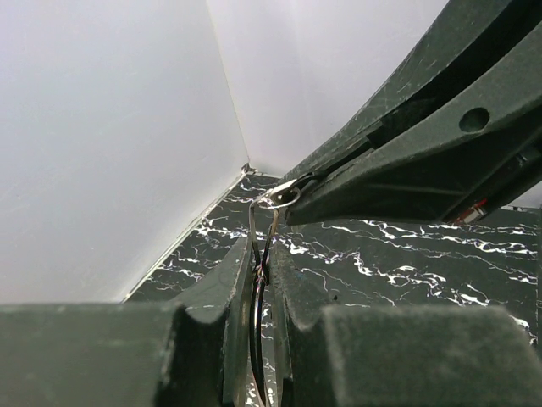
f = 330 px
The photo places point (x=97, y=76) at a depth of 63 cm.
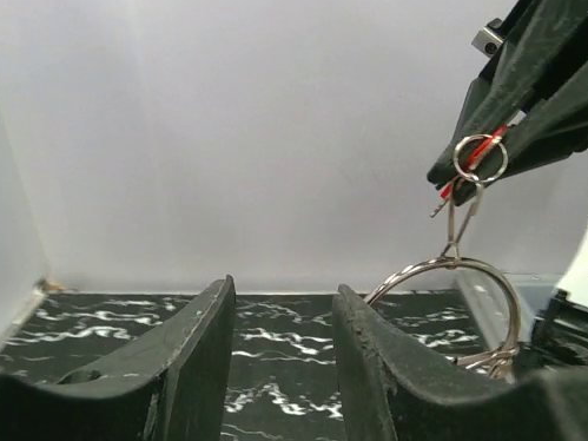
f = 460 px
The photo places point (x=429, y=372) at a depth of 8 cm.
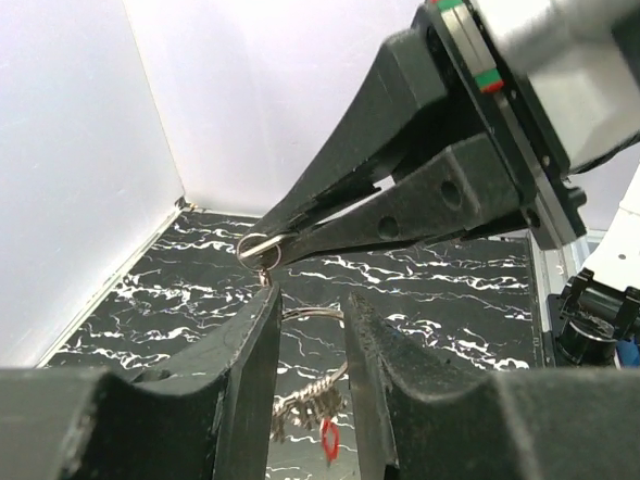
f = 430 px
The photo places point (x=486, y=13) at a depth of 10 cm.
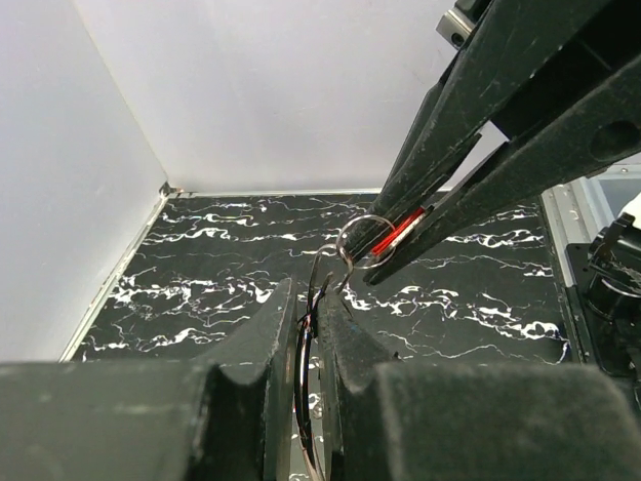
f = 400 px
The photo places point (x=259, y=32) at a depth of 61 cm.
